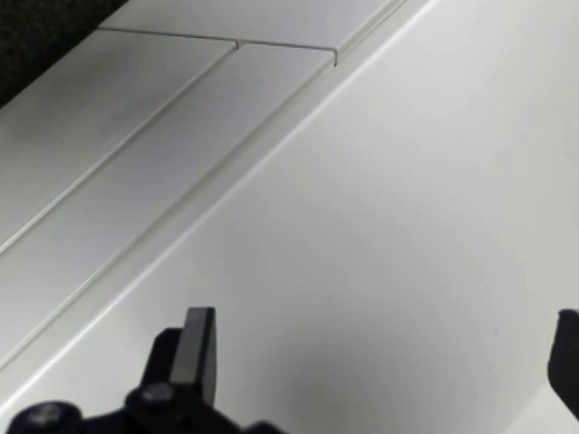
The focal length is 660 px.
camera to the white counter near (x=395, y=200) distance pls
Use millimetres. It's about 633 millimetres away.
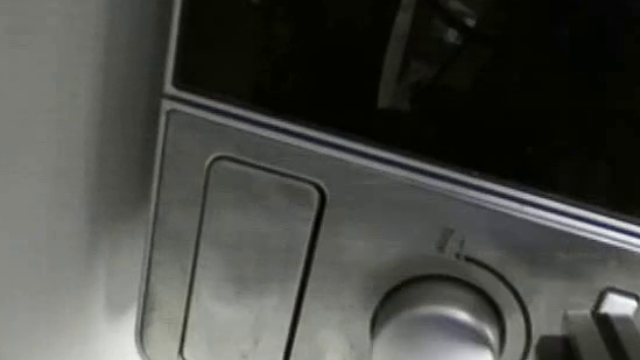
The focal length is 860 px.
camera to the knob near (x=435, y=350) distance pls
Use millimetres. It's about 195 millimetres away.
